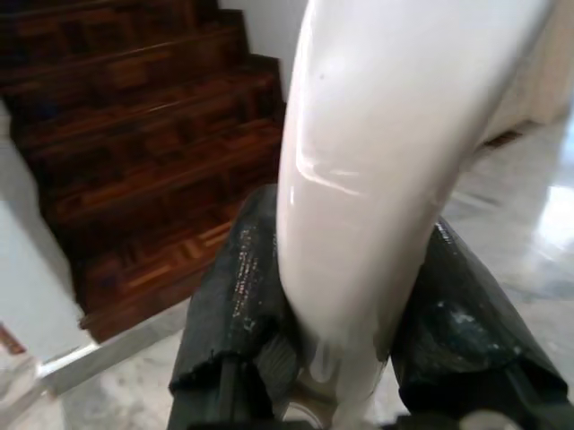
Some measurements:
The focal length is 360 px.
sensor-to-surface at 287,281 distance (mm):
62
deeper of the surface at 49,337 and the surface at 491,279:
surface at 49,337
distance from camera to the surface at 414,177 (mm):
73
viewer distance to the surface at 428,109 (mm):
67
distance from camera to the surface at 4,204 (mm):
770
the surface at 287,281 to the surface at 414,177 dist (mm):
33
